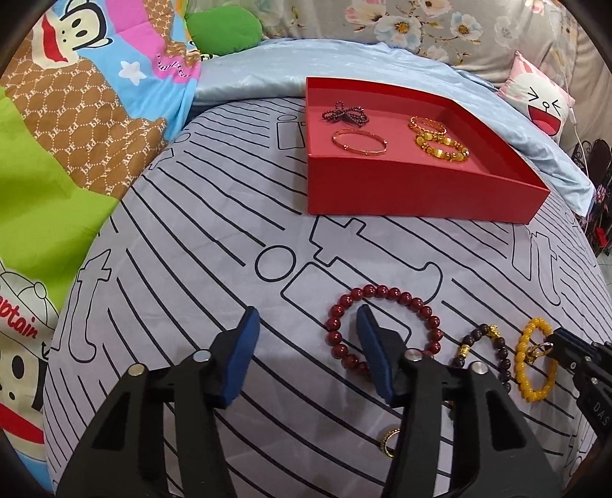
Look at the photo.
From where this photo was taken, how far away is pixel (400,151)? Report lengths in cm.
About 22.9 centimeters
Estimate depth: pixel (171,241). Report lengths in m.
About 0.153 meters
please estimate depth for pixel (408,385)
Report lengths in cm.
About 6.3 centimeters
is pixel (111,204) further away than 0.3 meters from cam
No
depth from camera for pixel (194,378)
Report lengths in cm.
About 6.2 centimeters
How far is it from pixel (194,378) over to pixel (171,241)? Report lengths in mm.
About 120 millimeters
